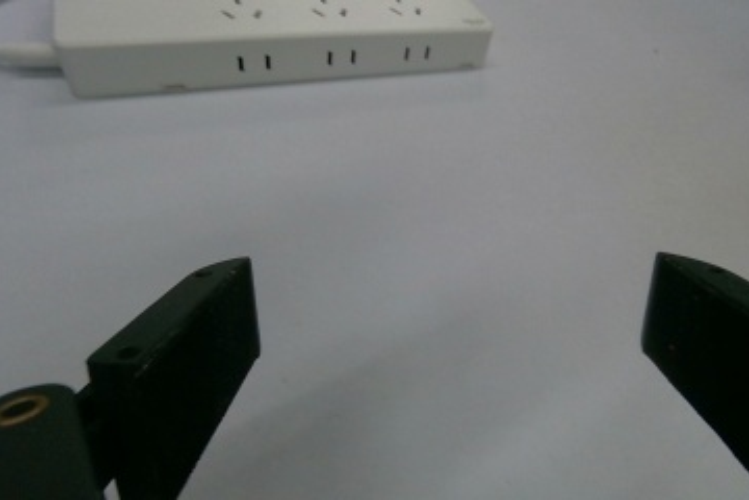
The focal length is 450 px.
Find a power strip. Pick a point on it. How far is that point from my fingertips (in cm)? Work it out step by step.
Where the fingertips would meet: at (442, 280), depth ≈ 11.4 cm
Power strip: at (136, 46), depth ≈ 19.0 cm
Ahead = object depth - fingertip depth = 19.0 - 11.4 = 7.6 cm
Right of the fingertips ≈ -12.3 cm
Down from the fingertips ≈ -9.4 cm
Straight-line distance = √(ahead² + right² + down²) = √(7.6² + (-12.3)² + (-9.4)²) = 17.2 cm
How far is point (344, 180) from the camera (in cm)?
19.7
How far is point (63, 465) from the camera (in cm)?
4.8
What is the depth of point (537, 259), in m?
0.189
